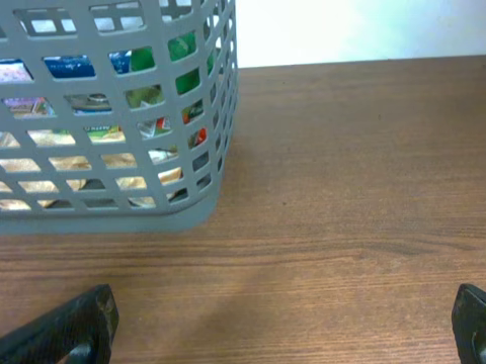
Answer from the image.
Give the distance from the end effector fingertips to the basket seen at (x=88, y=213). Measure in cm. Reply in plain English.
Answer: About 25.9 cm.
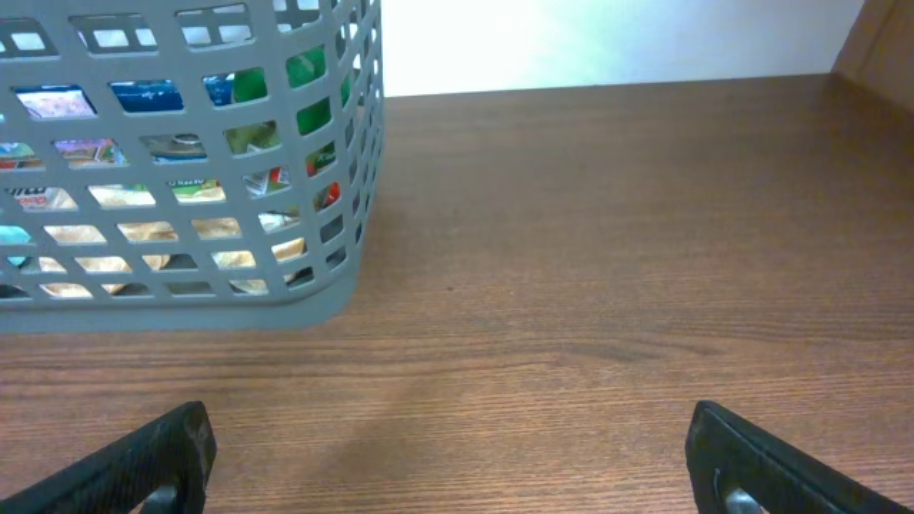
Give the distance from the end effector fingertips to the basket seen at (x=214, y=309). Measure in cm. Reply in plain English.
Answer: About 25.3 cm.
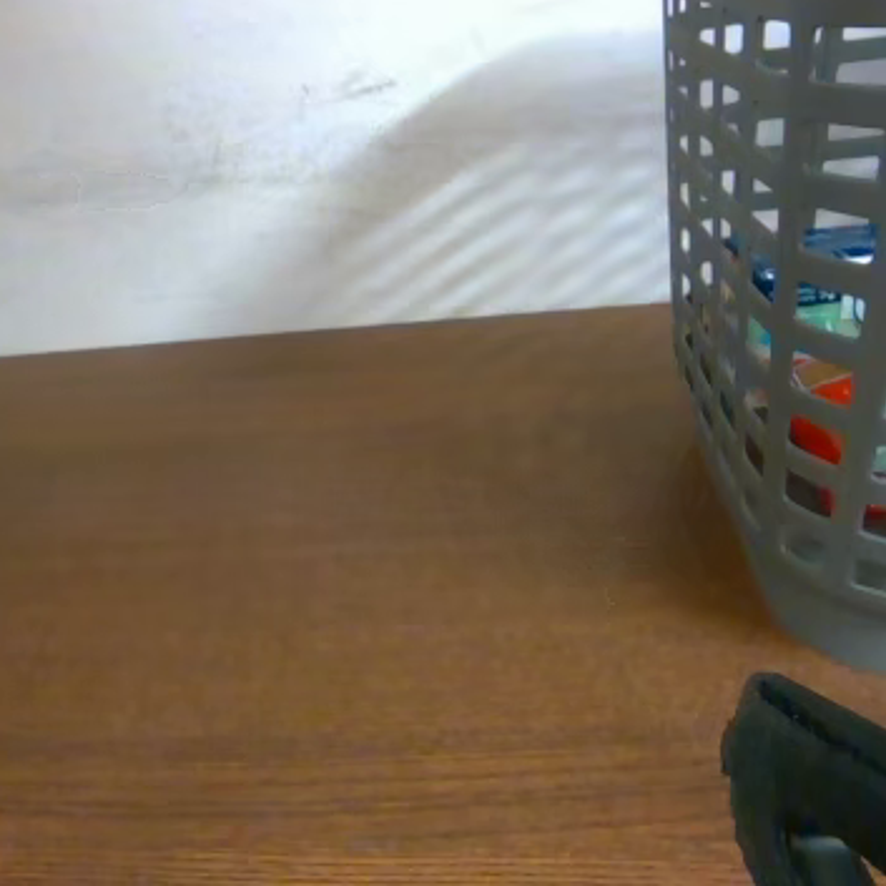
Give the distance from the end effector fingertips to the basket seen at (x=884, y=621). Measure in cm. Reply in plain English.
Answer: About 27.7 cm.
